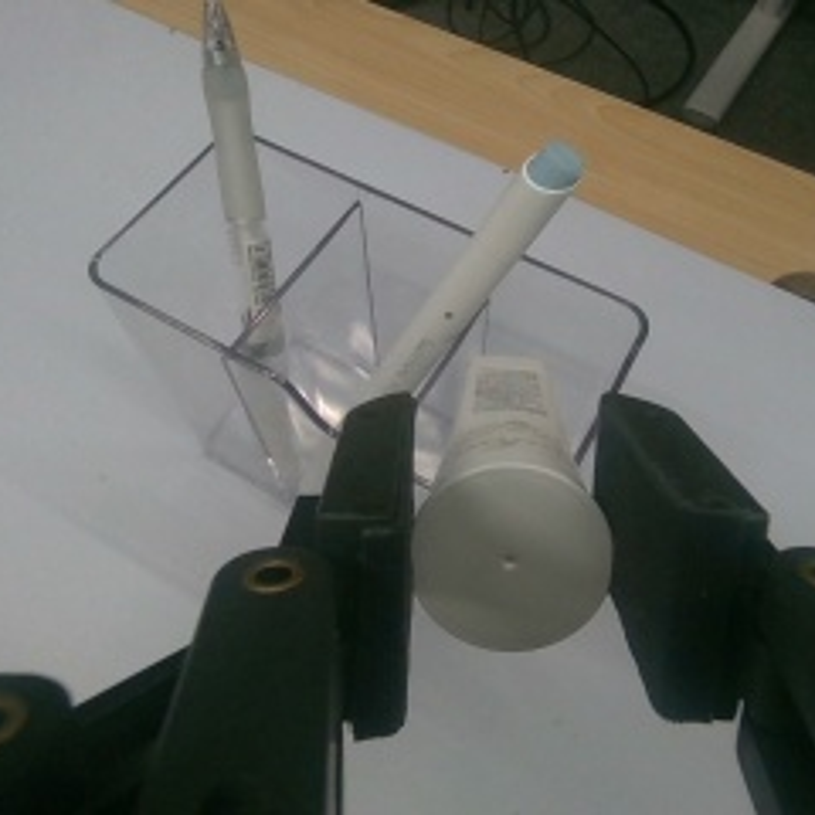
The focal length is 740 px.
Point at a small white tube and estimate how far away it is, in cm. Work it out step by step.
Location: (511, 545)
Edge pixels: (426, 504), (595, 504)
Span in pixels = 595 − 426 = 169 px
Real span ≈ 2.0 cm
Distance = focal length × real span / span in pixels = 740 × 2.0 / 169 = 8.8 cm
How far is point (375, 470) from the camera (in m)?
0.084
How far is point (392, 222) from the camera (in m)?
0.198
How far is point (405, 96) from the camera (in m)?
0.393
